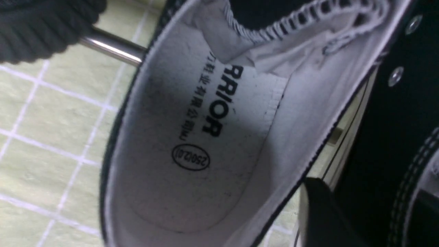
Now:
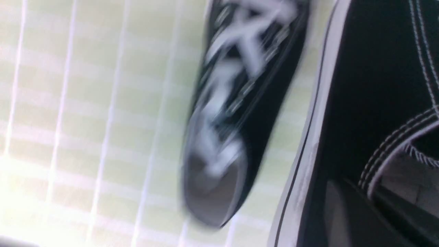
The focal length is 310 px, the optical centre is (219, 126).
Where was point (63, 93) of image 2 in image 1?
out of view
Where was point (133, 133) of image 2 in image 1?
out of view
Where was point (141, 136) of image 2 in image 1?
out of view
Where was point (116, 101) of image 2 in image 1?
out of view
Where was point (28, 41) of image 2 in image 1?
out of view
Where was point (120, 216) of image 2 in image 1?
out of view
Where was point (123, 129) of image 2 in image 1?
out of view
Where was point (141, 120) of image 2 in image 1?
out of view
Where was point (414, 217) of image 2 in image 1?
on the gripper
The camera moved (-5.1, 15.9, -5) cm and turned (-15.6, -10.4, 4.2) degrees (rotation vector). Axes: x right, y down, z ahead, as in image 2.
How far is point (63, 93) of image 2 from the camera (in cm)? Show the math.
Match in image 1: out of view, so can't triangulate
Depth ≈ 31.5 cm
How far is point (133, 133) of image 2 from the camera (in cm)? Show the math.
Match in image 1: out of view, so can't triangulate
Depth ≈ 31.9 cm
